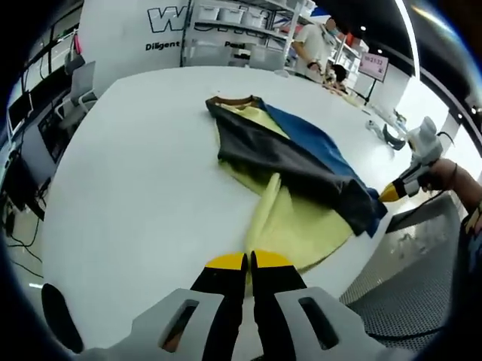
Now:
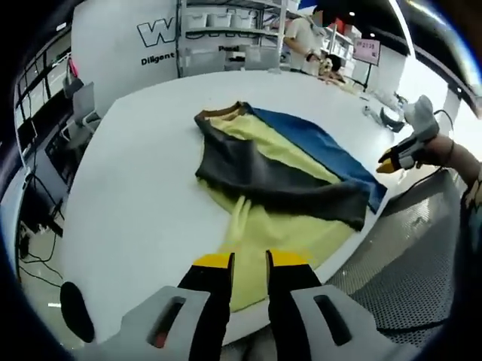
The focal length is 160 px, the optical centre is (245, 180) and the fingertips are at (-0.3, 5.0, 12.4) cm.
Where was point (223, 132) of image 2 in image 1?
[240, 117]
